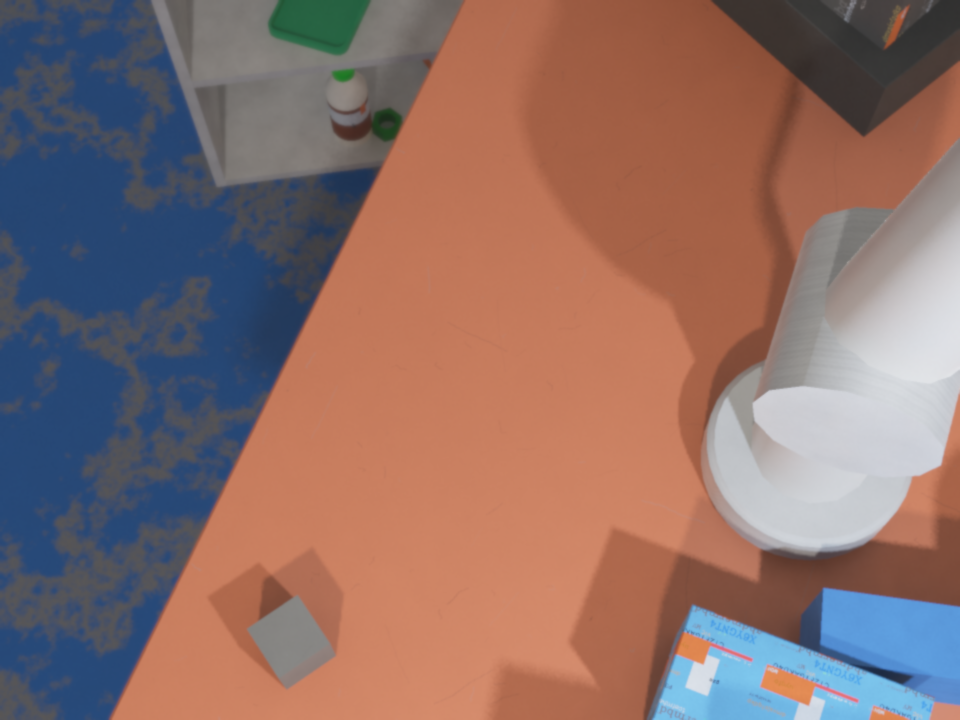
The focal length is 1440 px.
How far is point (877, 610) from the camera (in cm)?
77.8
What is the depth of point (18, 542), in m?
1.778
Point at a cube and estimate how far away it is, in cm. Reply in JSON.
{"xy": [292, 642], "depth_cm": 80.3}
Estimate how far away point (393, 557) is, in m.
0.857
